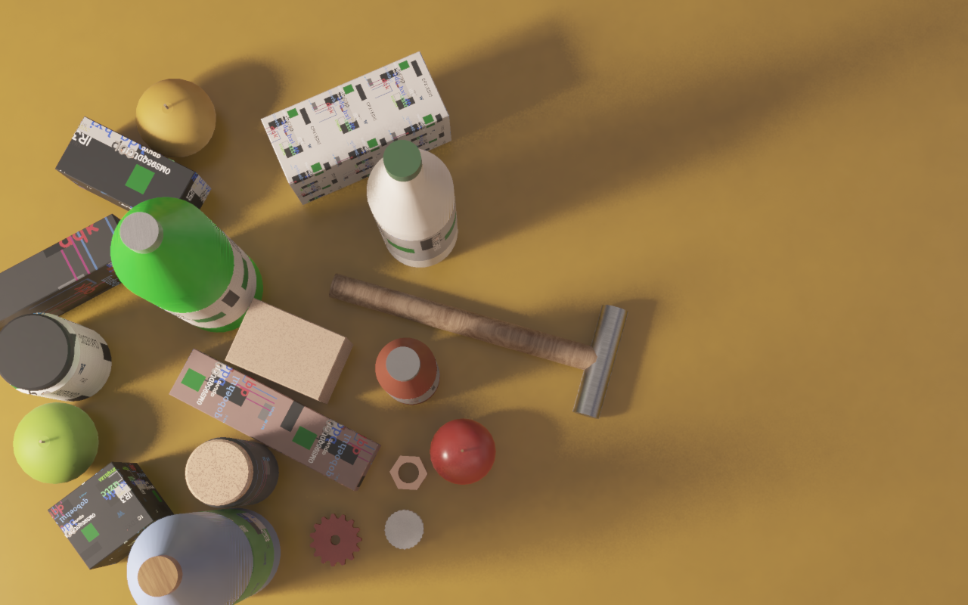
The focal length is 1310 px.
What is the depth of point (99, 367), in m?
1.265
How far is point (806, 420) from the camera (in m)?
1.303
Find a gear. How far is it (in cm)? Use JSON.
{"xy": [326, 542], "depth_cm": 127.8}
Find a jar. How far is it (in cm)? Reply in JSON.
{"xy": [231, 473], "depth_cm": 114.7}
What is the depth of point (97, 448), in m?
1.267
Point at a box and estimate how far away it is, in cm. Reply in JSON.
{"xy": [290, 351], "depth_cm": 124.0}
